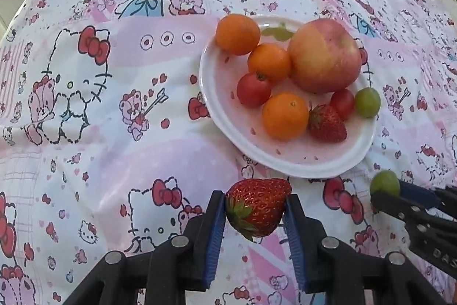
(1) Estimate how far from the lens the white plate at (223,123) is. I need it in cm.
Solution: around 18.1 cm
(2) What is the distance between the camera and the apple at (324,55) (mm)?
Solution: around 190 mm
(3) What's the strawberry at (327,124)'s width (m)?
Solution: around 0.034 m
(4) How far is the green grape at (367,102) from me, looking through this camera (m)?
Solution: around 0.217 m
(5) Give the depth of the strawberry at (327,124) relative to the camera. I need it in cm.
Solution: around 20.5 cm
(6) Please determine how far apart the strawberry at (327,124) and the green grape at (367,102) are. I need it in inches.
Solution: around 2.3 in
